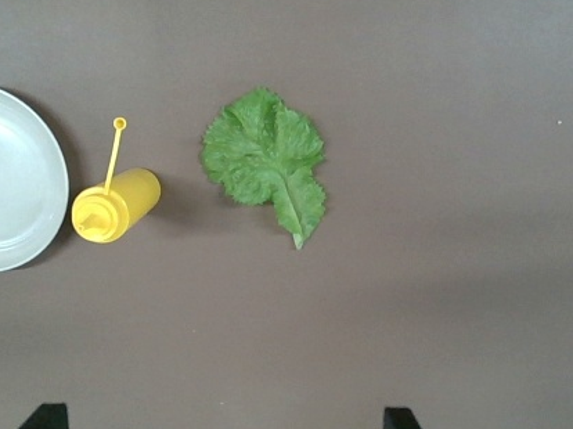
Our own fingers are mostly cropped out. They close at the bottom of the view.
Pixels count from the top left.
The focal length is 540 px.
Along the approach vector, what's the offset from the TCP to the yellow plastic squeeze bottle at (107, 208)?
Approx. 27.1 centimeters.
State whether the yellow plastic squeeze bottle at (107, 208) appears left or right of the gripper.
Pretty sure it's left.
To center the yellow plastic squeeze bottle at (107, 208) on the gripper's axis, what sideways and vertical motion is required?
You'd move 11.4 centimeters left and 4.2 centimeters up.
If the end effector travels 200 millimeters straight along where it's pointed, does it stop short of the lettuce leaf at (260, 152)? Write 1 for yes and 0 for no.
1
